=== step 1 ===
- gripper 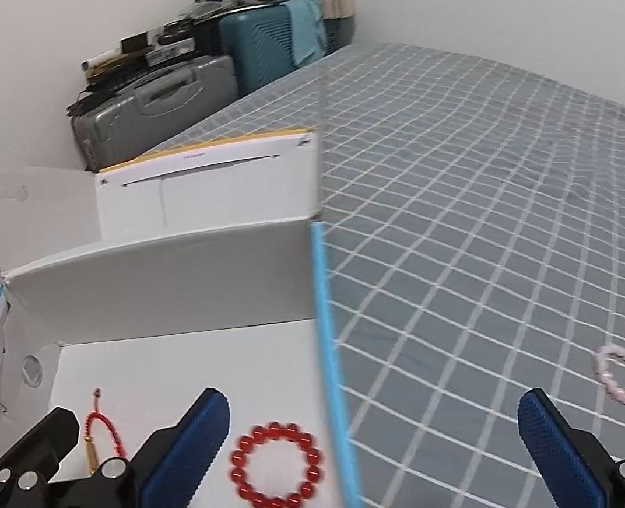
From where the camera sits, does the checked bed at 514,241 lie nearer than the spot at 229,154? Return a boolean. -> true
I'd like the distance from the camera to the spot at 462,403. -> 0.257 m
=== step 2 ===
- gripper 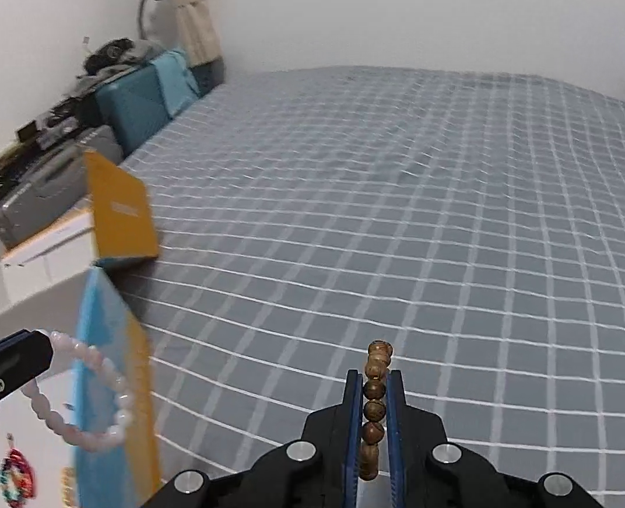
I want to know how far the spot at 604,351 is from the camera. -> 0.257 m
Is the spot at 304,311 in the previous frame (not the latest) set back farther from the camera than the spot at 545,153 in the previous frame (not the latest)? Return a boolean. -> false
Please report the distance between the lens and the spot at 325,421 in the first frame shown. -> 0.264 m
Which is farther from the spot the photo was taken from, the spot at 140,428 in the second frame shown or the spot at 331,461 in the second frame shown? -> the spot at 140,428 in the second frame shown
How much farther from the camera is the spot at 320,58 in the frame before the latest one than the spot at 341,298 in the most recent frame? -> 0.741 m
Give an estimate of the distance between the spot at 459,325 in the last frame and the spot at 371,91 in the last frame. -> 0.797 m
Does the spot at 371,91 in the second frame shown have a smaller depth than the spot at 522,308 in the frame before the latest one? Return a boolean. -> false
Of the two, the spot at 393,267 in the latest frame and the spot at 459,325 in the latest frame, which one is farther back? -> the spot at 393,267 in the latest frame
